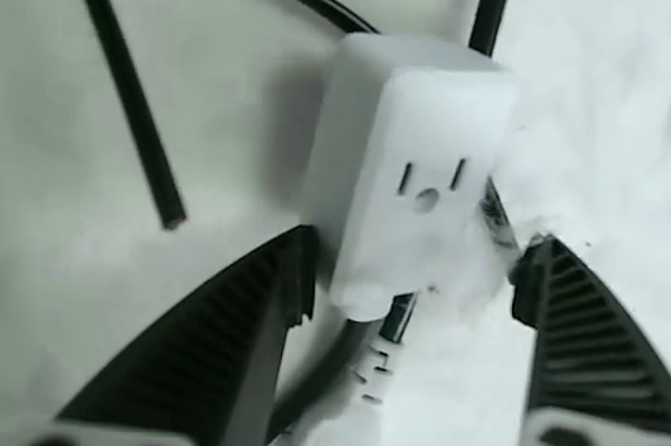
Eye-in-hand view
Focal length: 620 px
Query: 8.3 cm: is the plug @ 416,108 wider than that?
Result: No.
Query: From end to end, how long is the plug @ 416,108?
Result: I'd put the plug @ 416,108 at 0.059 m.
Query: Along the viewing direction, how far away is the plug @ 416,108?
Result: 0.106 m.
